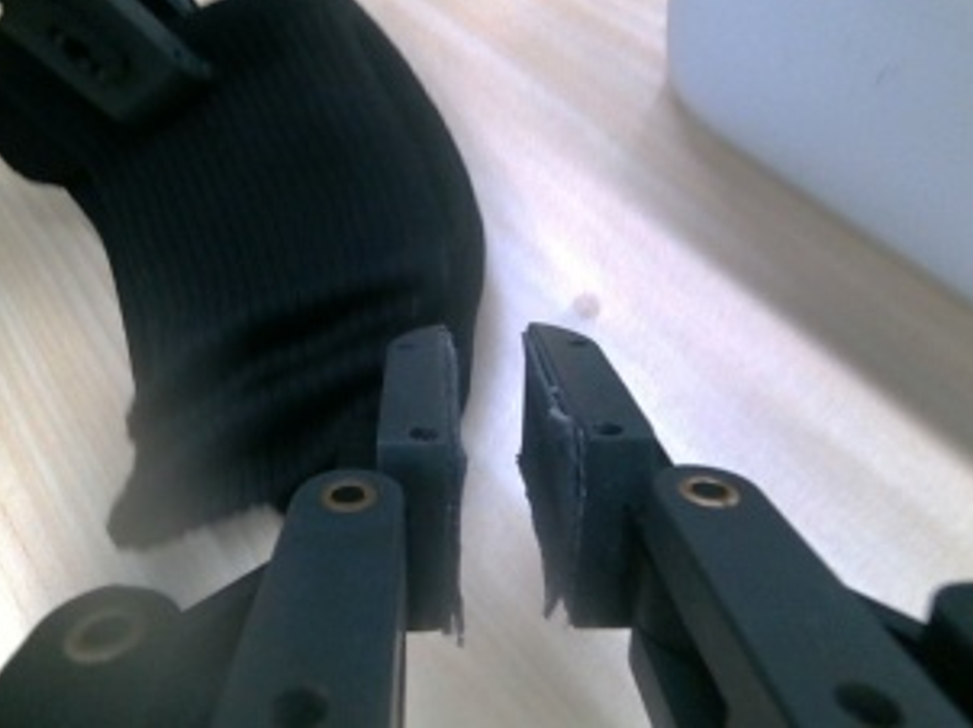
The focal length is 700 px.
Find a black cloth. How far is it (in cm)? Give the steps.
Location: (281, 207)
Opposite edges: (114, 275), (461, 165)
Size in the image = √((461 - 114)² + (275 - 165)²) = 364 px
Real size ≈ 9.0 cm
Distance = focal length × real size / size in the image = 700 × 9.0 / 364 = 17.3 cm
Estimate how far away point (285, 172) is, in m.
0.165
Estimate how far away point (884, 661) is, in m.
0.049
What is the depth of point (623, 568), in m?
0.076
